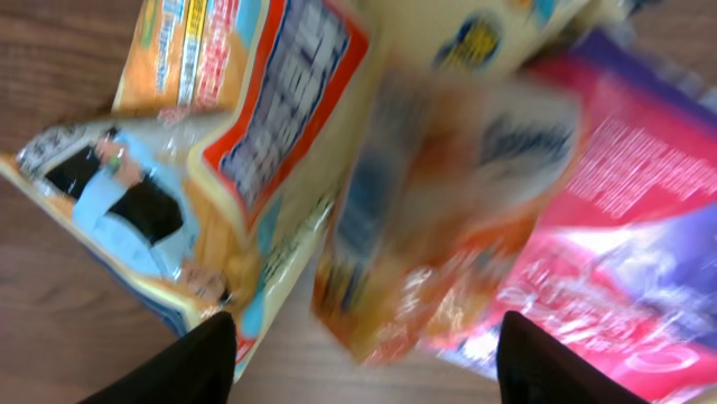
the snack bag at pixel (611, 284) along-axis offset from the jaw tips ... 0.020 m
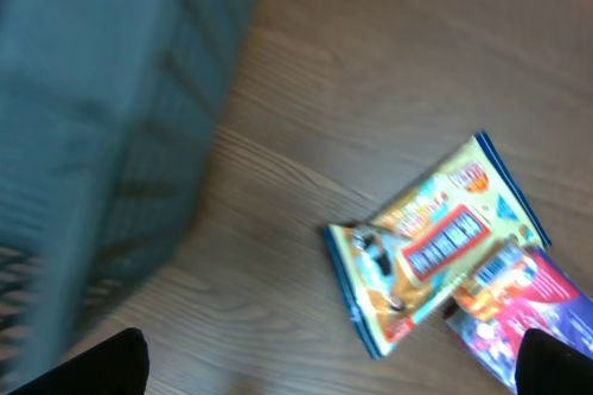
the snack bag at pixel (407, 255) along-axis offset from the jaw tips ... 0.269 m
